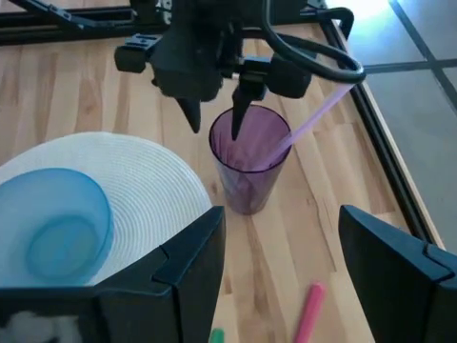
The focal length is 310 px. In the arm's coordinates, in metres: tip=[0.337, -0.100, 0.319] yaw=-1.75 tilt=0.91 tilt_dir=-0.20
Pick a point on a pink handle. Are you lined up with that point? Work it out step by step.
Pink handle: pixel (315, 298)
Where the gripper would land if lowered straight down: (262, 321)
Offset right in the picture ≈ 0.069 m
Offset up in the picture ≈ 0.027 m
Picture right, in the arm's axes = (cos(yaw), sin(yaw)) = (cos(-1.75), sin(-1.75)) = (-0.178, -0.984)
Picture up, in the arm's axes = (-sin(yaw), cos(yaw)) = (0.984, -0.178)
Move = offset right * picture right + offset up * picture up = 0.069 * (-0.178, -0.984) + 0.027 * (0.984, -0.178) = (0.014, -0.073) m
New position = tip + move = (0.337, -0.100) + (0.014, -0.073) = (0.351, -0.173) m
Length of the move = sqrt(0.014^2 + (-0.073)^2) = 0.074 m
Lined up (within 0.02 m)? 0.074 >= 0.02, so no
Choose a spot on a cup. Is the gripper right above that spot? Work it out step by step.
Cup: pixel (239, 153)
Where the gripper would land if lowered straight down: (262, 321)
Offset right in the picture ≈ -0.033 m
Offset up in the picture ≈ 0.185 m
Picture right, in the arm's axes = (cos(yaw), sin(yaw)) = (cos(-1.75), sin(-1.75)) = (-0.178, -0.984)
Picture up, in the arm's axes = (-sin(yaw), cos(yaw)) = (0.984, -0.178)
Move = offset right * picture right + offset up * picture up = -0.033 * (-0.178, -0.984) + 0.185 * (0.984, -0.178) = (0.188, 0.000) m
New position = tip + move = (0.337, -0.100) + (0.188, 0.000) = (0.525, -0.100) m
Length of the move = sqrt(0.188^2 + 0.000^2) = 0.188 m
Lined up (within 0.02 m)? 0.188 >= 0.02, so no
